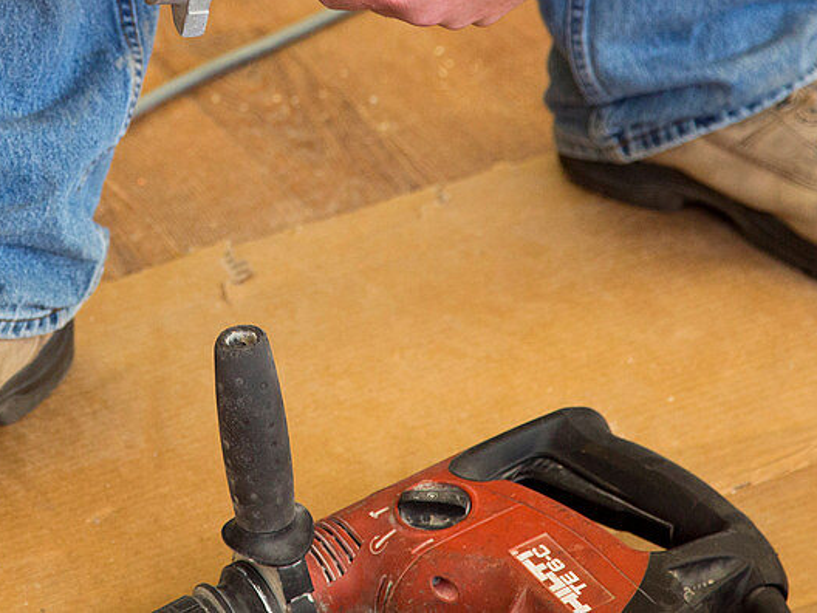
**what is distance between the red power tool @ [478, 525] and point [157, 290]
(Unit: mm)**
~389 millimetres

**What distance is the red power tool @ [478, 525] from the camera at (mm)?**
Its depth is about 1283 millimetres.

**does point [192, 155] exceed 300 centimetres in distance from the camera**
Nope.

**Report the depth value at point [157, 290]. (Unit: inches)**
Point [157, 290] sits about 64.0 inches away.

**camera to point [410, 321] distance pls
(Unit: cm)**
The camera is 160.7 centimetres from point [410, 321].

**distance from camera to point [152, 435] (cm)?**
151.1 centimetres from the camera.

